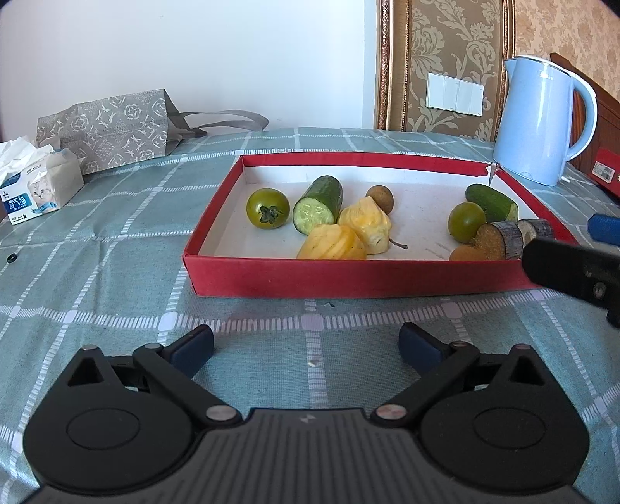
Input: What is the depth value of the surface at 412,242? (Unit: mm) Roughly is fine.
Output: 225 mm
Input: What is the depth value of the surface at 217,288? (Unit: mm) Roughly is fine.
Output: 171 mm
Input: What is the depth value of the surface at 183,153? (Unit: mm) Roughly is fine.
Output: 426 mm
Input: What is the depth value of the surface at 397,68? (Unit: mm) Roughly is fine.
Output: 531 mm
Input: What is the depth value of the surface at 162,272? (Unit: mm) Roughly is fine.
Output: 198 mm
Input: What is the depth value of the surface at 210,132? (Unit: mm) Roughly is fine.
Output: 560 mm
